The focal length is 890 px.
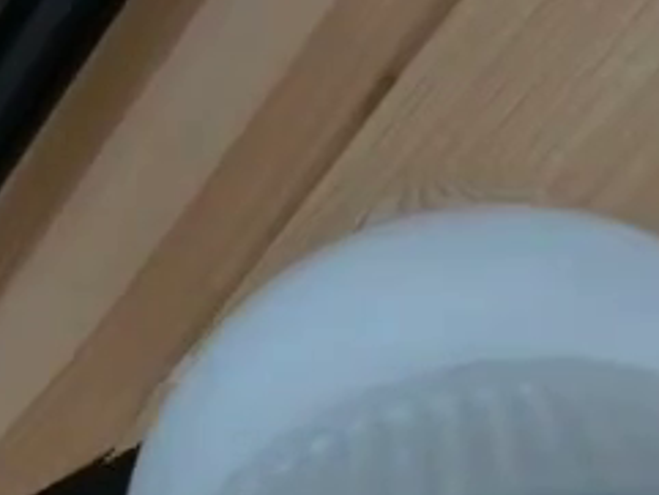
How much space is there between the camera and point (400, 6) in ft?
0.609

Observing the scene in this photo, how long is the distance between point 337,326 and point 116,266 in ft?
0.465

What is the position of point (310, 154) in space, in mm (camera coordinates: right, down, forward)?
(-4, -19, 190)

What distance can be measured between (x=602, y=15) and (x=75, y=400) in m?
0.140

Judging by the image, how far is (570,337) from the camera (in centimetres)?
6.8

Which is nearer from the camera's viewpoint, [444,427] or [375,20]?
[444,427]

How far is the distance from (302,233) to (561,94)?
0.199ft

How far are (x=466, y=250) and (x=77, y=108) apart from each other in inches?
5.90

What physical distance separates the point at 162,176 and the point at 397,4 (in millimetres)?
63

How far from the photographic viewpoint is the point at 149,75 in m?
0.201

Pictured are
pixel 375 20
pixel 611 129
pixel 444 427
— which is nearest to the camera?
pixel 444 427

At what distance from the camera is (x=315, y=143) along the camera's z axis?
0.621ft

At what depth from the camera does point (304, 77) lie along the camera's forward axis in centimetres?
19.2

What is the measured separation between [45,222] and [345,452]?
16.7cm

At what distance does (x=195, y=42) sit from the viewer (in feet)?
0.651

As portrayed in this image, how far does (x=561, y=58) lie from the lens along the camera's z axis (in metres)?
0.163

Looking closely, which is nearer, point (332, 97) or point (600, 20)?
point (600, 20)

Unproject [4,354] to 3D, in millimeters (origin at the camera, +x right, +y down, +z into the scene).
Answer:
(-76, 25, 213)

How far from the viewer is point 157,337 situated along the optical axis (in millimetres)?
201

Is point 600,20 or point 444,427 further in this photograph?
point 600,20

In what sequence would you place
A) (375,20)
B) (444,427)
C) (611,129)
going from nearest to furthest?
(444,427)
(611,129)
(375,20)

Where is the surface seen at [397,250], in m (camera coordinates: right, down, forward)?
(0.006, 0.000, 0.076)

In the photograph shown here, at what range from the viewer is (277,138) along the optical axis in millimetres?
193
